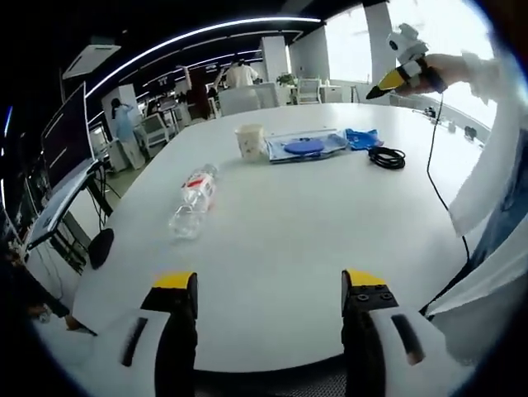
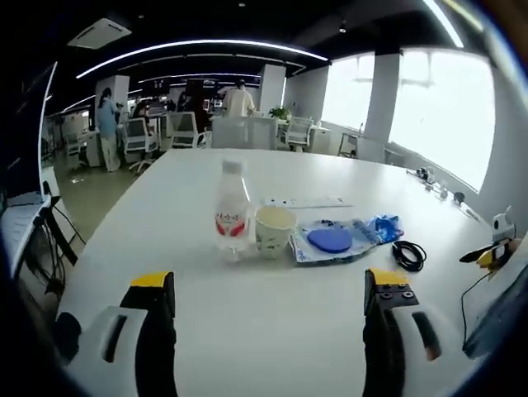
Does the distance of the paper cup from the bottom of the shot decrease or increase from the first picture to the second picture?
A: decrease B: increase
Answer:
A
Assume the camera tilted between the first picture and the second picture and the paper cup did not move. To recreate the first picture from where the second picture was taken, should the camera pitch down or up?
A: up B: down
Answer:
B
